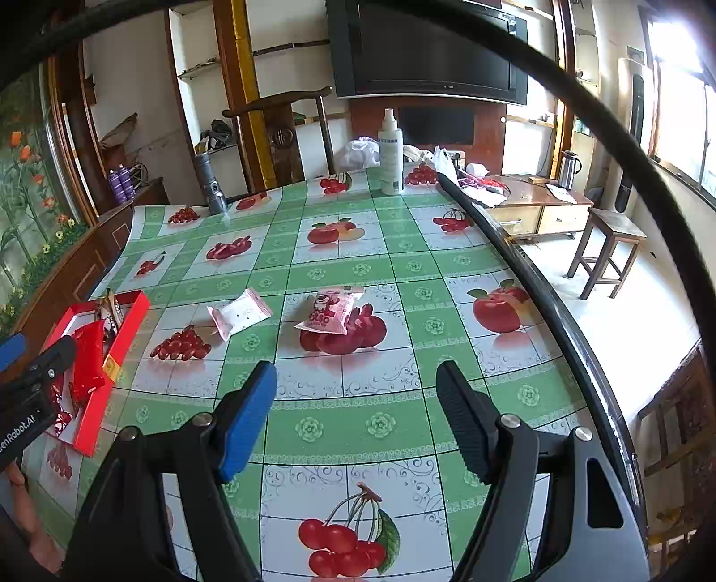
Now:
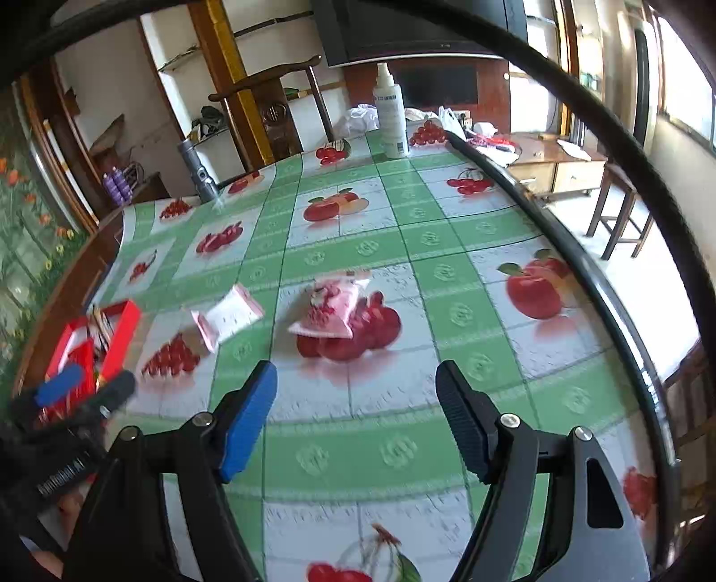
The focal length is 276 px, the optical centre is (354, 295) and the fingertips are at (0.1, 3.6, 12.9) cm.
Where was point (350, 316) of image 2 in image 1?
[345, 320]
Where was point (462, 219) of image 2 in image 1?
[442, 252]
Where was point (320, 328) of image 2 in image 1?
[321, 327]
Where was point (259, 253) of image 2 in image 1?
[267, 265]
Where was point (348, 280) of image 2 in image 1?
[345, 293]
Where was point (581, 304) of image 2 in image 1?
[537, 323]
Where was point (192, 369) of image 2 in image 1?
[203, 355]
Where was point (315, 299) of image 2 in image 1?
[318, 304]
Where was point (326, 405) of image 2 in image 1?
[322, 387]
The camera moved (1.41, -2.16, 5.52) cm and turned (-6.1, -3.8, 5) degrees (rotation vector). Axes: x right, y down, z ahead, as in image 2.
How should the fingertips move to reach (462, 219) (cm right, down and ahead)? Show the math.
Same point in image 1: (442, 252)
Lens distortion: small
Corrected for the turn = (442, 252) rotated by (6.1, 3.8, -5) degrees = (459, 211)
Shift in y = 211 − 219 = -8 px, too small to triangulate
Estimated depth ≈ 28.9 cm
Right of the camera ≈ 12.3 cm
Down from the camera ≈ -8.7 cm
From the fingertips = (right, down, depth) − fingertips = (12.3, -8.7, 28.9) − (0.1, 3.6, 12.9) = (12.2, -12.3, 16.0) cm
Between the fingers? no
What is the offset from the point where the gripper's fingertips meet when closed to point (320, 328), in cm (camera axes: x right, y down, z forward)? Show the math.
Same point in image 1: (321, 327)
Lens distortion: small
Corrected for the turn = (321, 327) rotated by (6.1, 3.8, -5) degrees = (341, 299)
Shift in y = 299 − 328 = -29 px
Pixels from centre = 299 − 295 = 4 px
Depth = (focal length × move down − pixels from centre × move ahead) ÷ shift = (276 × (-2.16) − 4 × 5.52) ÷ (-29) = (-596.16 − 22.08) ÷ (-29) = -618.24 ÷ (-29) = 21.3 cm
Right of the camera = (x − centre x) × depth ÷ focal length = (320 − 354) × 21.3 ÷ 276 = -2.6 cm
Down from the camera = (y − centre y) × depth ÷ focal length = (328 − 295) × 21.3 ÷ 276 = 2.5 cm
From the fingertips = (right, down, depth) − fingertips = (-2.6, 2.5, 21.3) − (0.1, 3.6, 12.9) = (-2.7, -1.1, 8.4) cm
Between the fingers? no
